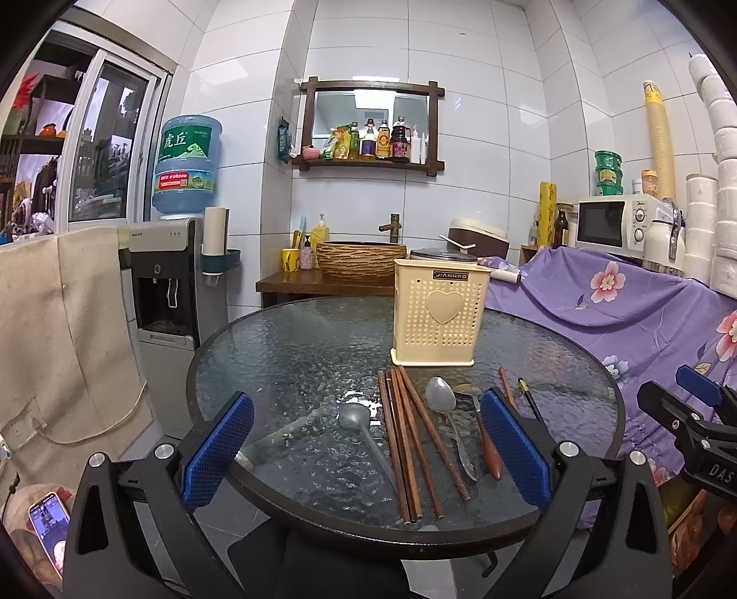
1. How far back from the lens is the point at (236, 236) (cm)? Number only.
104.5
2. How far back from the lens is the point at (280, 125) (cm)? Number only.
102.6
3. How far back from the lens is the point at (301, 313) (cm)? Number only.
66.7
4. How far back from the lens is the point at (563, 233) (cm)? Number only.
107.5
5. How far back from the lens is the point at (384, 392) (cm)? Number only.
34.5
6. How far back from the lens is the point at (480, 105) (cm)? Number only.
120.5
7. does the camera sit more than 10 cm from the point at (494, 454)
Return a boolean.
true
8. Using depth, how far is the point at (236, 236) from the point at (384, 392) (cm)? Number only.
98.4
